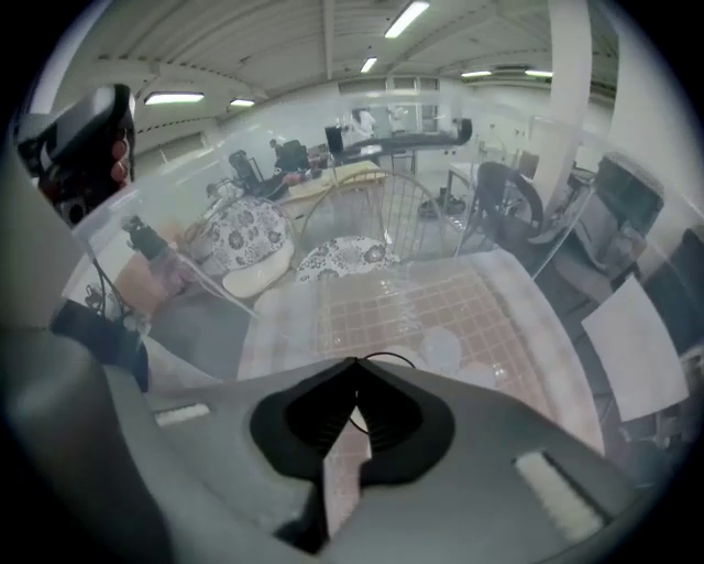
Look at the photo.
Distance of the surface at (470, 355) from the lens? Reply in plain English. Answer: In camera coordinates, the surface at (470, 355) has a depth of 219 mm.
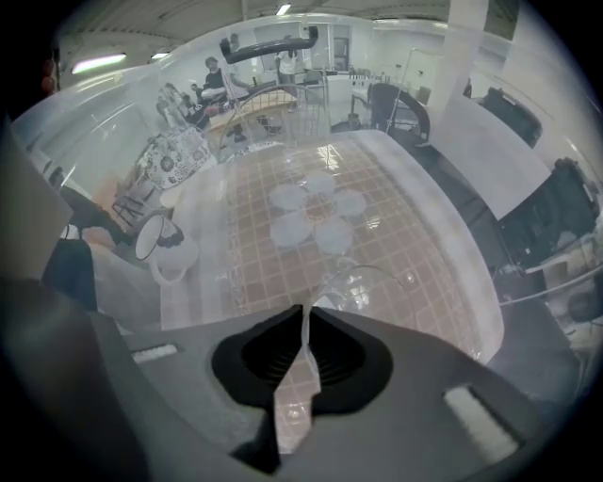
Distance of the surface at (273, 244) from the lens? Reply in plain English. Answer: In camera coordinates, the surface at (273, 244) has a depth of 229 mm.
